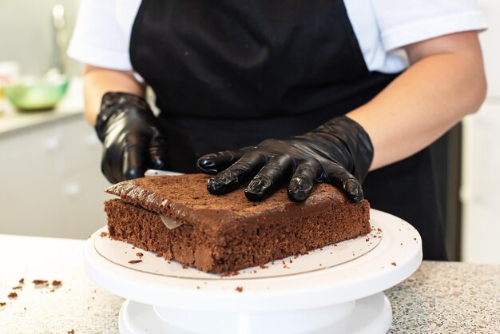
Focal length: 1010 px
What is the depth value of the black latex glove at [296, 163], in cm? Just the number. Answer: 98.4
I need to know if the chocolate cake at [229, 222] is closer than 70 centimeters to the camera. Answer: no
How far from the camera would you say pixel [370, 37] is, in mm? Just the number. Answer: 1220
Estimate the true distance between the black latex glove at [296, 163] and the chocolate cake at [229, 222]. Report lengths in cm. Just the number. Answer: 11.9
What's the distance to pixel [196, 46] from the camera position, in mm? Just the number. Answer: 1260
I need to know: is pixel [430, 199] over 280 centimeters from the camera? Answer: no
